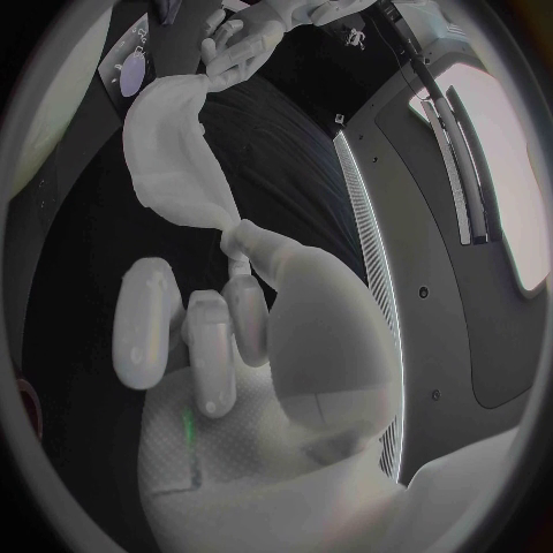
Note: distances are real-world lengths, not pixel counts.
Distance between pixel (384, 239) and pixel (384, 134) please
Use a full sentence.
The Euclidean distance from pixel (384, 239) to pixel (384, 134) measures 1.15 m.

How far away from the viewer does pixel (407, 269) sit? Use a full sentence.
Pixel (407, 269) is at a depth of 1.02 m.

How far off is pixel (288, 128) from whoever took this picture? Use a full sentence.
Pixel (288, 128) lies at roughly 1.29 m from the camera.

Quick one: depth of pixel (384, 239)? Use a full sentence.
Pixel (384, 239) lies at roughly 1.24 m from the camera.

